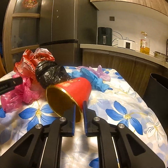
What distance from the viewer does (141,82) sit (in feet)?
2.307

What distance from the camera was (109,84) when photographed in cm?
31.2

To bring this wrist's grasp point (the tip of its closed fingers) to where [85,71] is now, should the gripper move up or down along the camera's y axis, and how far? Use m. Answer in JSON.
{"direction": "up", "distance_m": 0.071}

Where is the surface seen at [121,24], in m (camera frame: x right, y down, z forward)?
(0.632, -0.971, 0.944)

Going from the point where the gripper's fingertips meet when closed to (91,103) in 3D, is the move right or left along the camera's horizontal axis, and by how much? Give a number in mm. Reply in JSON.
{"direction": "right", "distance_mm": 26}

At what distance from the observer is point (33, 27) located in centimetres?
87.5

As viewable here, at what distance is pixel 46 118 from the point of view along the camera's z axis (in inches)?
5.53

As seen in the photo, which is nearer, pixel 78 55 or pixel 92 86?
pixel 92 86

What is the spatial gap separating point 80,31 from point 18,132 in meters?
1.007

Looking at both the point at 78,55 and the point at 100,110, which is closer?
the point at 100,110

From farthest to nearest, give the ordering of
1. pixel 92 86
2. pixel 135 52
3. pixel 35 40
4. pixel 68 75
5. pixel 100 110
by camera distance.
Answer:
pixel 35 40
pixel 135 52
pixel 92 86
pixel 68 75
pixel 100 110

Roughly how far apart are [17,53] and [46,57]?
3.486 feet

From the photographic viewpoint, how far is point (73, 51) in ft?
2.663

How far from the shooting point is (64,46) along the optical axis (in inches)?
32.76

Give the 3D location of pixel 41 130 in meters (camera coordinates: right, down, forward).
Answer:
(-0.040, 0.045, 0.060)

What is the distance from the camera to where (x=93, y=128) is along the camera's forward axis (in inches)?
2.82

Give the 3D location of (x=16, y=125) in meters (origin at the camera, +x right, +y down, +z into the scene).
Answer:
(-0.140, 0.087, 0.104)

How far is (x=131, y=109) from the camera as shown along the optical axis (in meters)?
0.177

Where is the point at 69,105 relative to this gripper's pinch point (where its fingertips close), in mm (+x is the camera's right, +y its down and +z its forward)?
(-25, 9, 35)

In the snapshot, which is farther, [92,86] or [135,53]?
[135,53]

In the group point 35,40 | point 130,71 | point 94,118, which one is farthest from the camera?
point 35,40

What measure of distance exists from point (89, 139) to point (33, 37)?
1.510 metres

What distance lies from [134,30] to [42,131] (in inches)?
59.10

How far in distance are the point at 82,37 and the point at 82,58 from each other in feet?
0.930

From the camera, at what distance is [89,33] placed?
0.993m

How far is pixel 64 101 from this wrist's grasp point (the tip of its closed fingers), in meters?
0.047

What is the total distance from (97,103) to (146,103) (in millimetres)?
200
